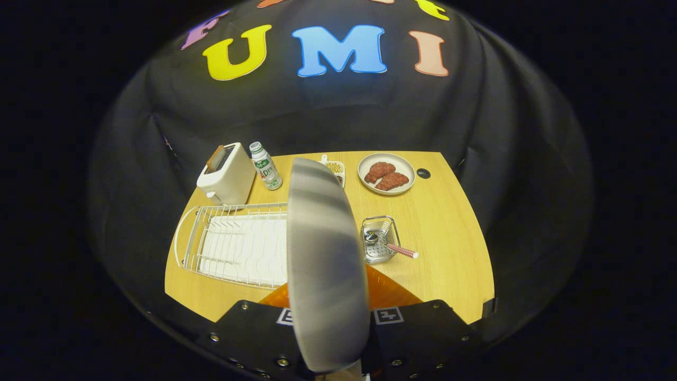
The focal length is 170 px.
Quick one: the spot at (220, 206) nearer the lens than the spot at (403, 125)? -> Yes.
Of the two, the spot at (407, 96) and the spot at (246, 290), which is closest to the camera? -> The spot at (246, 290).
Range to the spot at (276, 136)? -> Roughly 665 mm.
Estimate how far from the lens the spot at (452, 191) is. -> Roughly 511 mm.
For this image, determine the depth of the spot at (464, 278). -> Roughly 322 mm.
